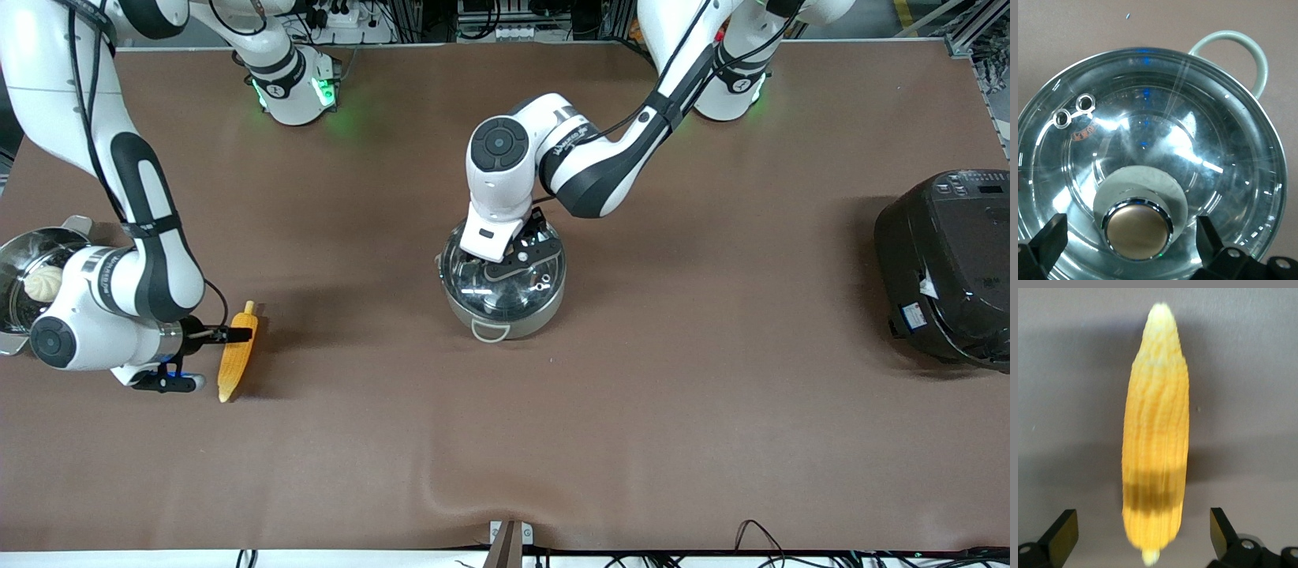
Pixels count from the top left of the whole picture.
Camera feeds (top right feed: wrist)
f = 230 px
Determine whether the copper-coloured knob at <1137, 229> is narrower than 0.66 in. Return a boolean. false
